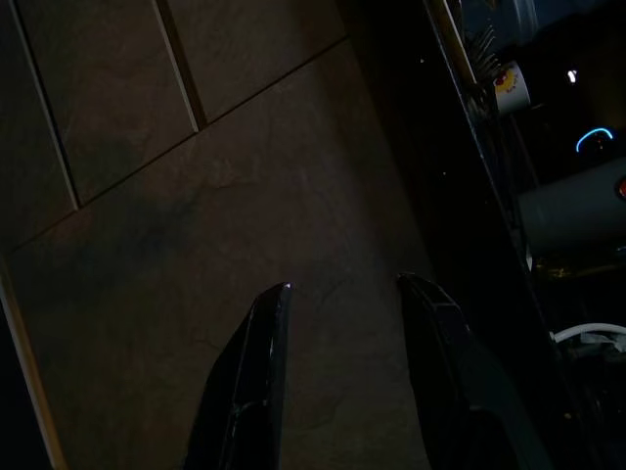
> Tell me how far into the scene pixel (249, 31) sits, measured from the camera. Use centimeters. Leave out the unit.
41.6
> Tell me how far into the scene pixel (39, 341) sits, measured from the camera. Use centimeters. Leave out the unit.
62.9
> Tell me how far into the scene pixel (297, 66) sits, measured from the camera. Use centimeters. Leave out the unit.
39.0
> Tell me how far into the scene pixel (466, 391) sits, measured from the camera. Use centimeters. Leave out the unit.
6.8
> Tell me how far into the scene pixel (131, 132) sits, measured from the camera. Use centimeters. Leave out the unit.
50.8
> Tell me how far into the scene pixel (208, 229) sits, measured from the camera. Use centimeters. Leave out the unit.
44.9
